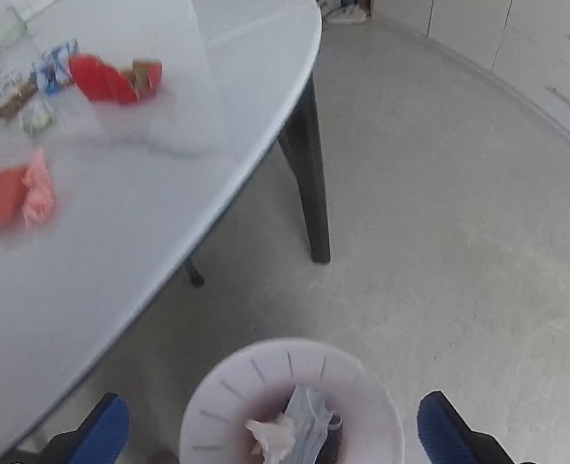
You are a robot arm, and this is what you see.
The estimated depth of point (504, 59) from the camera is 54.3 inches.
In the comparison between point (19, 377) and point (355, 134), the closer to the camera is point (19, 377).
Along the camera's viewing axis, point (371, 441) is 16.1 inches out.
